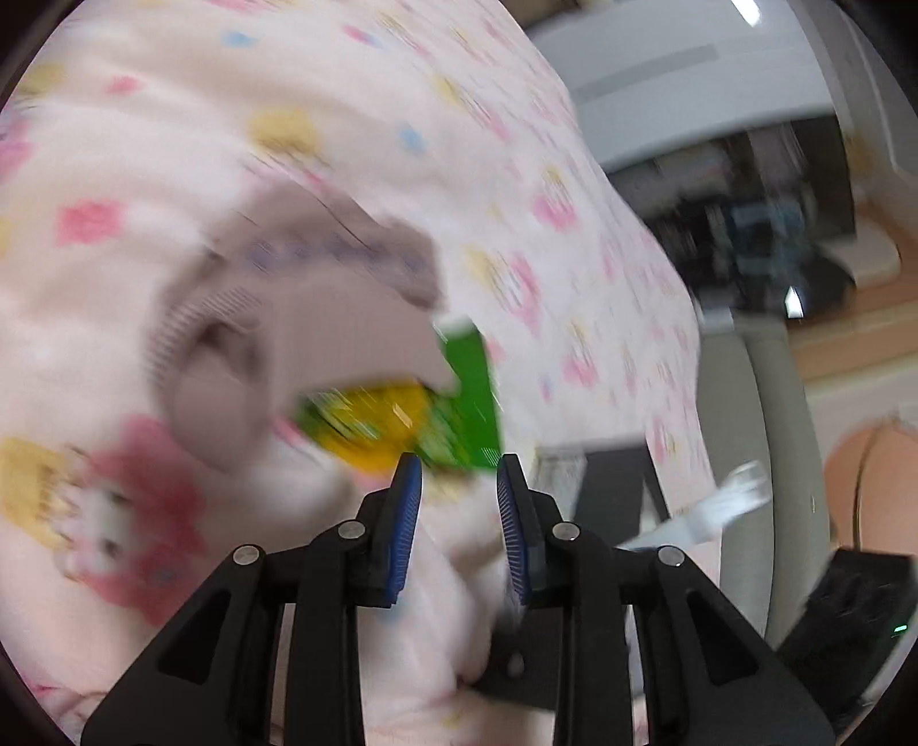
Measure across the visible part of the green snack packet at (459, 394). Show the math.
Real size: about 8.9 cm
Opposite edges: (458, 467), (460, 329)
Size in pixels = sqrt((460 - 458)^2 + (467 - 329)^2) = 138 px
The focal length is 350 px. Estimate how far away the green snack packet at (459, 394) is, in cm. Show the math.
Depth = focal length * real size / size in pixels = 350 * 8.9 / 138 = 22.6 cm
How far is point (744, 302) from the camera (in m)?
1.535
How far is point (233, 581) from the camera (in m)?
0.055
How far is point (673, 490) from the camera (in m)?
0.531
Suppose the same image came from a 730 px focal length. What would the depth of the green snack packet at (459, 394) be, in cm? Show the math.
Depth = focal length * real size / size in pixels = 730 * 8.9 / 138 = 47.1 cm
